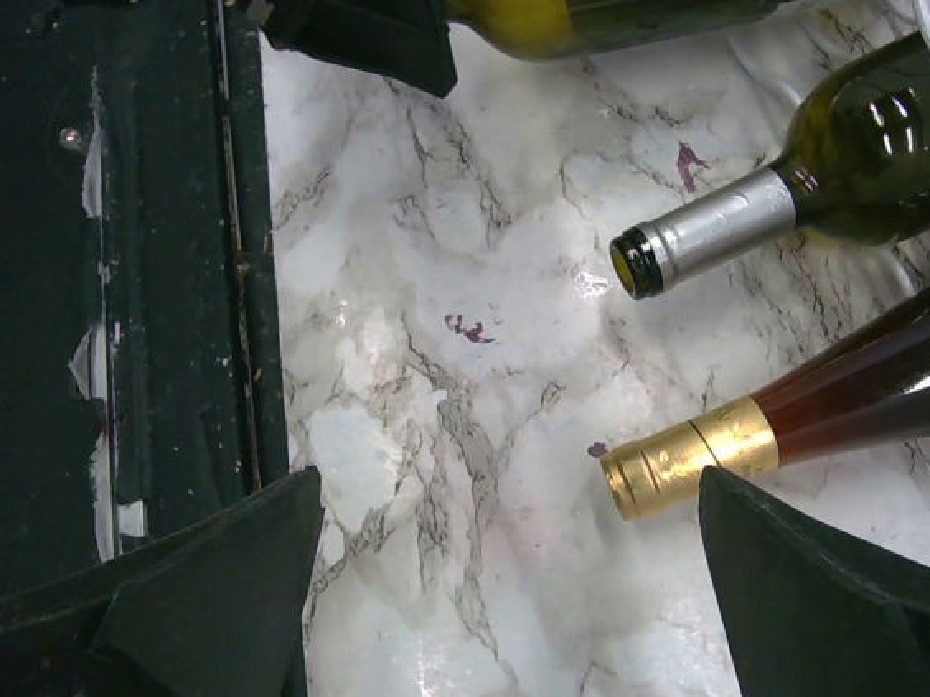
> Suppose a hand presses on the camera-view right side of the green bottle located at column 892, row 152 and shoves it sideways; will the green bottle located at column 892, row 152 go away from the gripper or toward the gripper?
toward the gripper
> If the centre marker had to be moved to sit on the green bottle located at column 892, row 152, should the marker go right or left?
right
